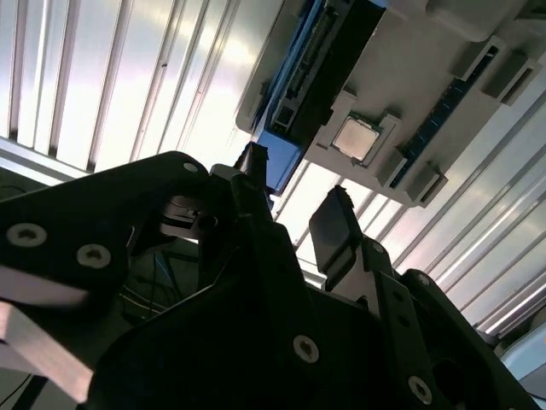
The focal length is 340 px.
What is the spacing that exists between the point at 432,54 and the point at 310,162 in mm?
138

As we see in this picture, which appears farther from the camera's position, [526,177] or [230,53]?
[526,177]

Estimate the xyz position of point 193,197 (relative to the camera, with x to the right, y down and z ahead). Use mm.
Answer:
(-25, -2, 107)

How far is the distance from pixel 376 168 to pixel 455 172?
8.4cm

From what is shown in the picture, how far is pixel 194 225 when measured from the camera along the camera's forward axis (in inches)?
4.36

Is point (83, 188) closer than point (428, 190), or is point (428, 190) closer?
point (83, 188)

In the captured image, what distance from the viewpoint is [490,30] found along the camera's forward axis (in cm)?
14.8

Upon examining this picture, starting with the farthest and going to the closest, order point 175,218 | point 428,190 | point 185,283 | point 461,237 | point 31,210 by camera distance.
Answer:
point 185,283 → point 461,237 → point 428,190 → point 175,218 → point 31,210

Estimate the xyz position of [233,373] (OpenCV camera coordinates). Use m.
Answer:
(-0.007, 0.033, 0.064)

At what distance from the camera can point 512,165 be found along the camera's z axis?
33.3 centimetres

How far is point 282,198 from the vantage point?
366 millimetres

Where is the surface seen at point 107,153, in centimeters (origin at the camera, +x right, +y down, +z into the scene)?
(-16.9, -5.1, 34.6)

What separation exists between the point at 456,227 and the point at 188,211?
0.354 m

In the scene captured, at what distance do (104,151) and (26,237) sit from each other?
312 millimetres

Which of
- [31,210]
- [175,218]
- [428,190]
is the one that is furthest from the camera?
[428,190]

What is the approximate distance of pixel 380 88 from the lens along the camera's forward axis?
0.294 metres

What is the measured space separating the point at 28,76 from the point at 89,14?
0.287 ft

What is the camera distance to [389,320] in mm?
86

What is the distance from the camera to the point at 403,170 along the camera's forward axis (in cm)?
30.9

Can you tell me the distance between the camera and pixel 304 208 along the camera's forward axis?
370mm

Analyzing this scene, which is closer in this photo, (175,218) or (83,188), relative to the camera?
(83,188)

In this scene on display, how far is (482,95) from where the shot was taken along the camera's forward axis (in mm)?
293

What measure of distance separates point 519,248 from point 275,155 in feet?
1.198
